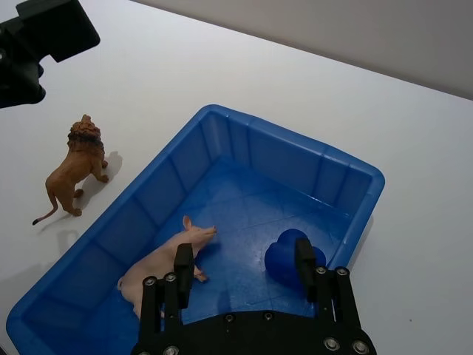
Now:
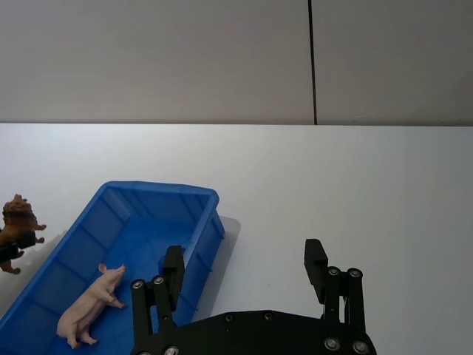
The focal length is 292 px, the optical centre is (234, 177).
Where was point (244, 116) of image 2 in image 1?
[392, 64]
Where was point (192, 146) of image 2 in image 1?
[310, 83]
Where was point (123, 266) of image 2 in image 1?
[213, 228]
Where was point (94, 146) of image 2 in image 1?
[178, 43]
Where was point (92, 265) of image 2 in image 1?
[167, 206]
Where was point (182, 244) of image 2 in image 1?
[288, 218]
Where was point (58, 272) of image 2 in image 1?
[131, 212]
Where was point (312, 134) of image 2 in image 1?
out of view
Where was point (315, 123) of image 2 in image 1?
out of view
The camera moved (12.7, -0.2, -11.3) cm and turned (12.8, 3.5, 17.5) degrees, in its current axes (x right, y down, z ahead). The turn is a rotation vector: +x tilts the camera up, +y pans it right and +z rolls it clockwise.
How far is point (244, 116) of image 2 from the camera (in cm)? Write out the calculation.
Same point in image 1: (392, 64)
Lens distortion: small
With the camera's turn undone = (392, 64) rotated by (-12.8, -3.5, -17.5) degrees = (332, 100)
Disparity in x = 332 - 244 = 88 px
Pixels from centre = 332 - 234 = 98 px
Depth = (focal length * move right - pixels from centre * move ahead) / disparity = (292 * 12.7 - 98 * (-11.3)) / 88 = (3708.4 - (-1107.4)) / 88 = 4815.8 / 88 = 54.7 cm
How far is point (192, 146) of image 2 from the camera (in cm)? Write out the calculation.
Same point in image 1: (310, 83)
Lens distortion: small
With the camera's turn undone = (310, 83) rotated by (-12.8, -3.5, -17.5) degrees = (268, 136)
Disparity in x = 268 - 192 = 76 px
Pixels from centre = 268 - 234 = 34 px
Depth = (focal length * move right - pixels from centre * move ahead) / disparity = (292 * 12.7 - 34 * (-11.3)) / 76 = (3708.4 - (-384.2)) / 76 = 4092.6 / 76 = 53.9 cm
